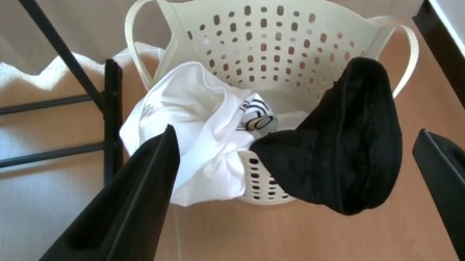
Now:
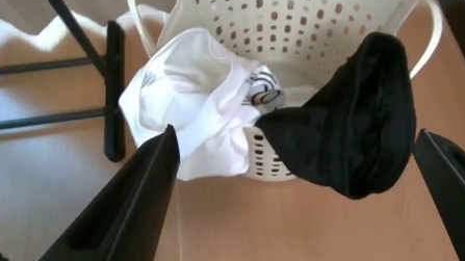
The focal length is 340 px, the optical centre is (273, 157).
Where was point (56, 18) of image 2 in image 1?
[57, 57]
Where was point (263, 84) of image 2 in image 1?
[256, 111]
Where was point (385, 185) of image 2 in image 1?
[377, 201]
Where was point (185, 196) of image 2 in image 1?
[184, 224]
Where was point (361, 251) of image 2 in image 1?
out of view
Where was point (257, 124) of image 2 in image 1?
[251, 148]
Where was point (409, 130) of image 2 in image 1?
[396, 147]
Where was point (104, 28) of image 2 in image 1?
[102, 66]
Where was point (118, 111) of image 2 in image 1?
[117, 143]
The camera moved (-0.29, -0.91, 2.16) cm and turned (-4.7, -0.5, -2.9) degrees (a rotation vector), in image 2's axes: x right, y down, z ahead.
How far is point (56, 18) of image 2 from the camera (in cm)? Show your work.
Match in image 1: (57, 57)
Lens distortion: small
Corrected for the turn = (57, 57) rotated by (4.7, 0.5, 2.9) degrees = (61, 15)
Parallax in x = 61 − 56 = 5 px, too small to triangulate
Depth by eye ≈ 94.0 cm
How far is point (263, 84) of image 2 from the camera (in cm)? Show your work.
Match in image 1: (256, 111)
Lens distortion: small
Corrected for the turn = (256, 111) rotated by (4.7, 0.5, 2.9) degrees = (262, 82)
Parallax in y = 82 − 84 = -2 px, too small to triangulate
Depth by eye ≈ 57.0 cm
